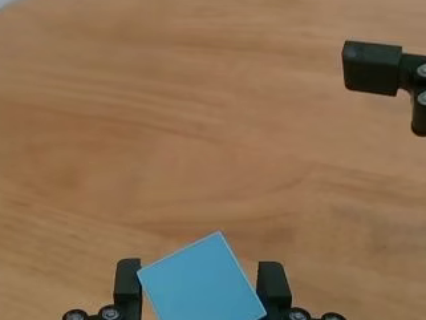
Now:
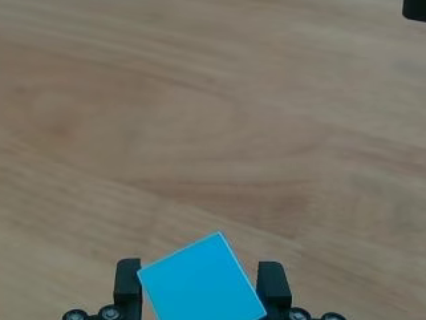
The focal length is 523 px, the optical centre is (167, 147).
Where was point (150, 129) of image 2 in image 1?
[150, 175]
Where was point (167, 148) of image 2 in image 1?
[166, 191]
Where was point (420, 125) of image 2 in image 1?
[390, 156]
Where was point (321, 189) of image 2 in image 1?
[306, 220]
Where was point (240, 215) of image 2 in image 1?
[235, 249]
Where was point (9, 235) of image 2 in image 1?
[30, 281]
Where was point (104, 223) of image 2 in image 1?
[114, 264]
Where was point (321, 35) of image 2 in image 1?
[298, 78]
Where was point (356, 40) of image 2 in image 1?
[329, 81]
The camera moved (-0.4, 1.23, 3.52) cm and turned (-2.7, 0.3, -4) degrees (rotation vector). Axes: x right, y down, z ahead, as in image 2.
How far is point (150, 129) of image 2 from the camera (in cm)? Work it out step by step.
In image 1: (150, 175)
Lens distortion: small
Corrected for the turn = (150, 175) rotated by (2.7, -0.3, 4) degrees = (146, 149)
Parallax in y = 149 − 129 = 20 px
Pixels from centre = 149 − 147 = 2 px
Depth = (focal length × move down − pixels from centre × move ahead) ÷ parallax = (523 × 1.23 − 2 × 3.52) ÷ 20 = (643.29 − 7.04) ÷ 20 = 636.25 ÷ 20 = 31.8 cm
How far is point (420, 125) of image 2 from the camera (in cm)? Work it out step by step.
In image 1: (390, 156)
Lens distortion: small
Corrected for the turn = (390, 156) rotated by (2.7, -0.3, 4) degrees = (386, 147)
Parallax in x = 386 − 420 = -34 px
Pixels from centre = 386 − 167 = 219 px
Depth = (focal length × move right − pixels from centre × move ahead) ÷ parallax = (523 × (-0.4) − 219 × 3.52) ÷ (-34) = (-209.2 − 770.88) ÷ (-34) = -980.08 ÷ (-34) = 28.8 cm
